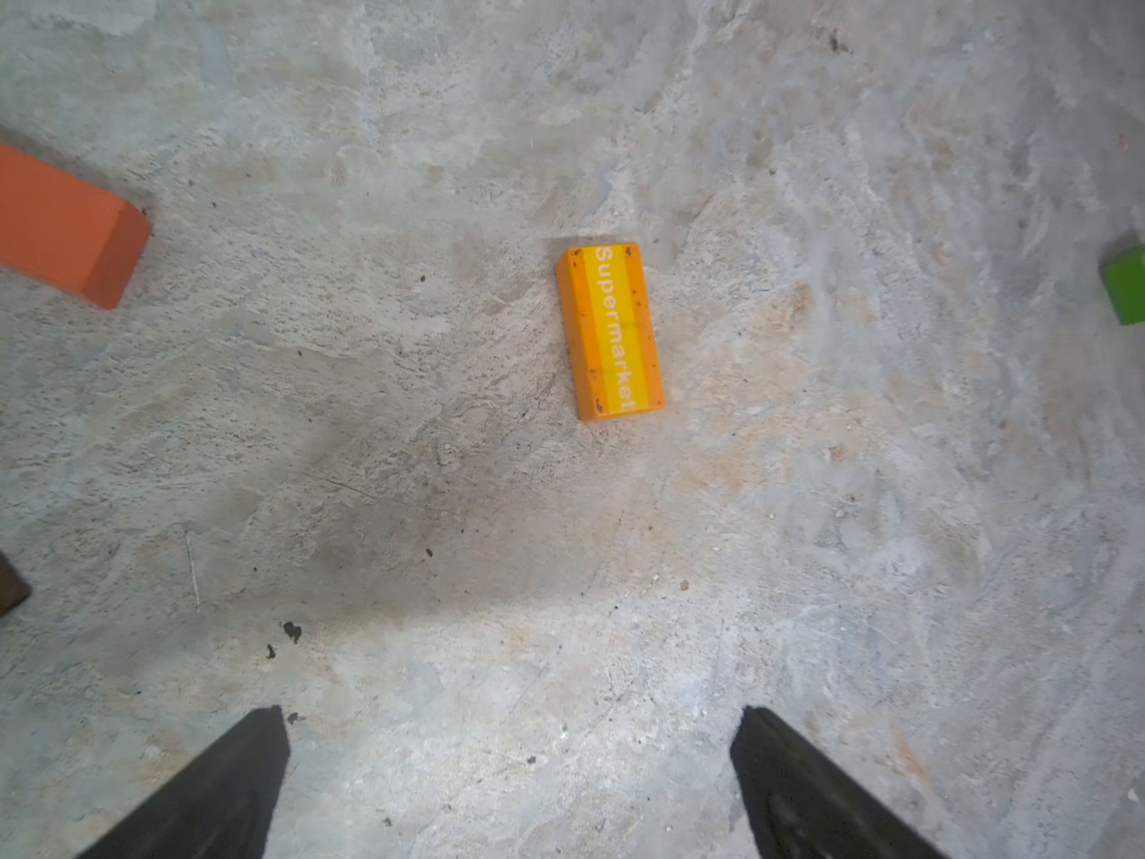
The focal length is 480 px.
the orange lettered block located at (x=611, y=331) measured width: 3.2 centimeters
max dimension of the orange lettered block located at (x=611, y=331): 5.8 centimeters
depth to the orange lettered block located at (x=611, y=331): 17.2 centimeters
the orange-red block located at (x=3, y=201) camera range: 13.8 centimeters
